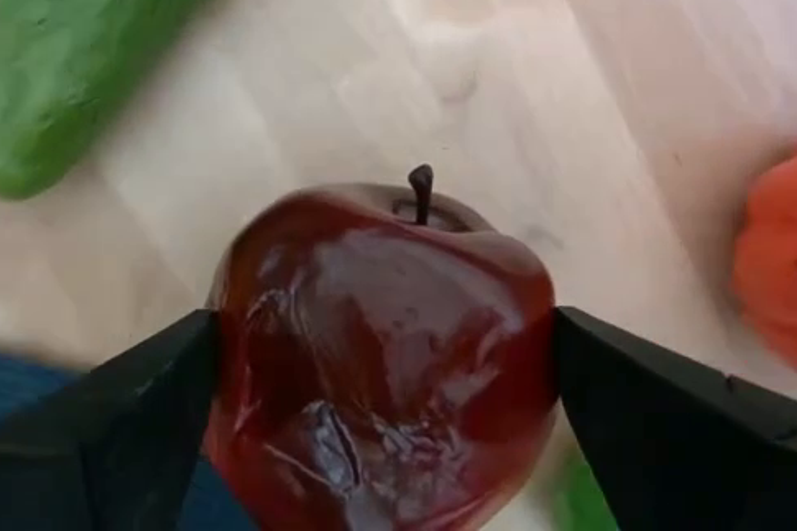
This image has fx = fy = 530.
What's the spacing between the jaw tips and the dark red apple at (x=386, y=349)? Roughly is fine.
0.02 m

